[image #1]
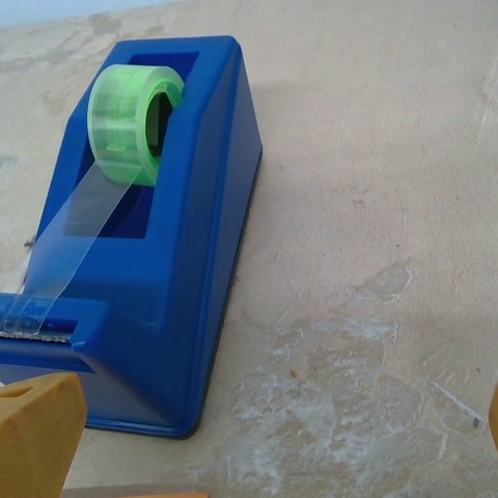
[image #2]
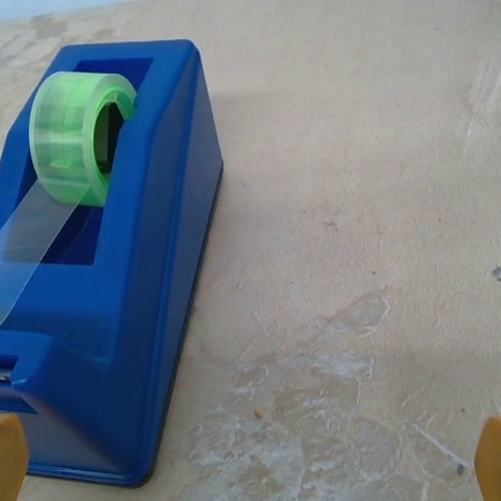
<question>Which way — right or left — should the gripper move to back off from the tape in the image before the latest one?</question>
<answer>right</answer>
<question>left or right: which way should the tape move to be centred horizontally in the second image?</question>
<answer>right</answer>
